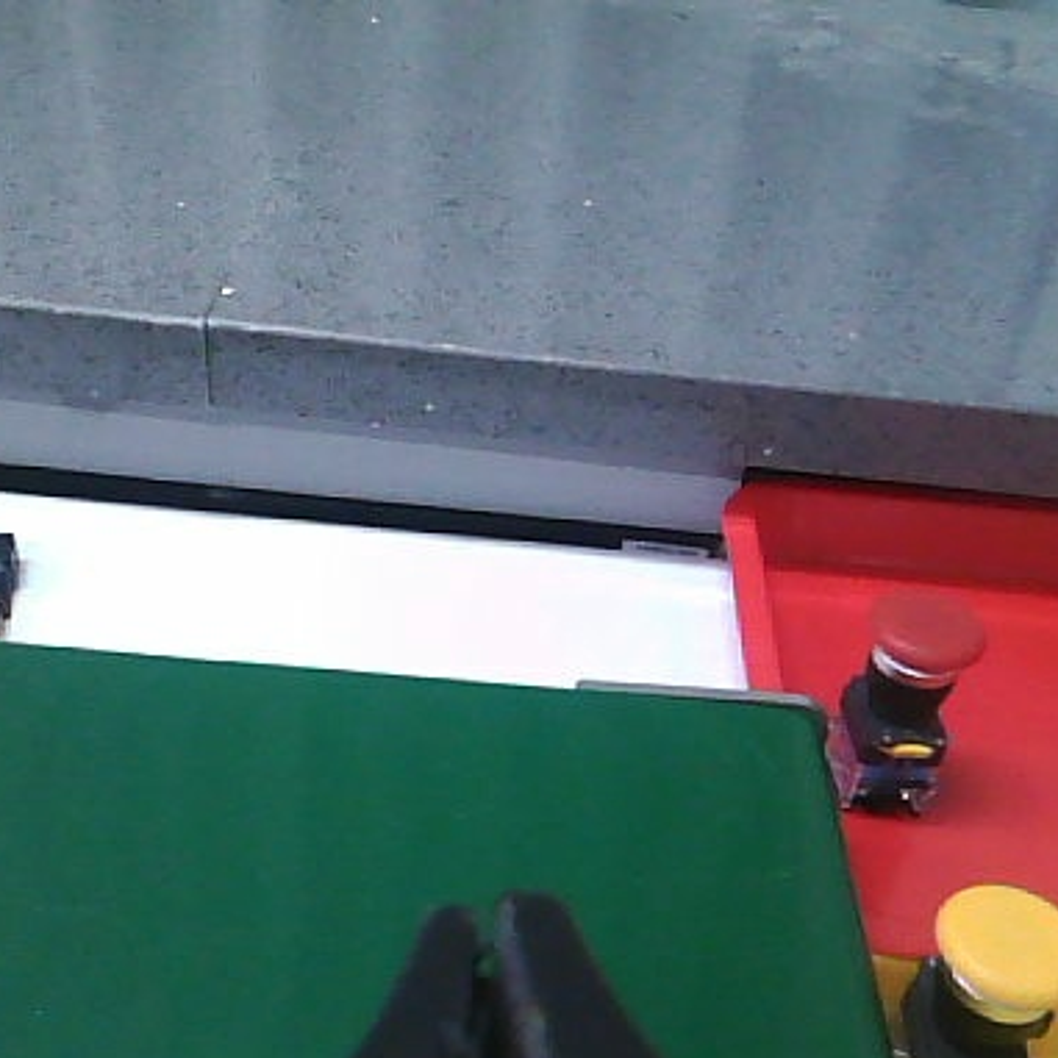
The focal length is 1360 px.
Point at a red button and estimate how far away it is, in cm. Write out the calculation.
Position in the image: (928, 631)
Opposite edges: (876, 633), (984, 633)
Size in the image = 984 - 876 = 108 px
Real size ~ 3.5 cm
Distance from the camera = focal length * real size / size in the image = 1360 * 3.5 / 108 = 44.1 cm
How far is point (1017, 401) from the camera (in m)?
0.540
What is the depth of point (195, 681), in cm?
41.1
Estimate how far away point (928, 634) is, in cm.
44.6
